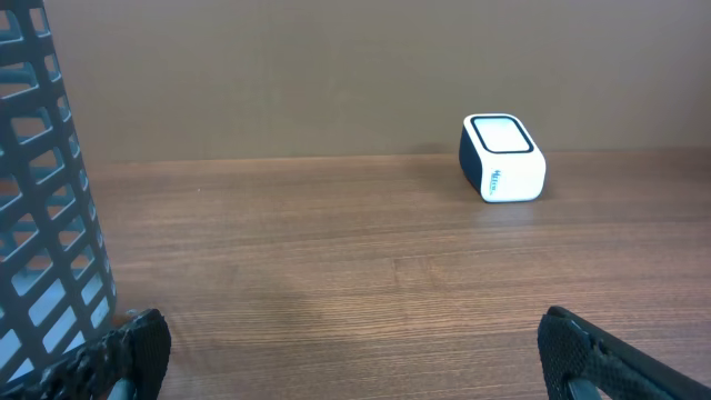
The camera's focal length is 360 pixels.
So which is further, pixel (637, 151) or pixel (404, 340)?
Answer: Pixel (637, 151)
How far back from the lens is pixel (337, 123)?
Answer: 60.0 cm
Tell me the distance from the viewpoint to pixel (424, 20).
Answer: 52.9 cm
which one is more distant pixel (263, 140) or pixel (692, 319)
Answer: Pixel (263, 140)
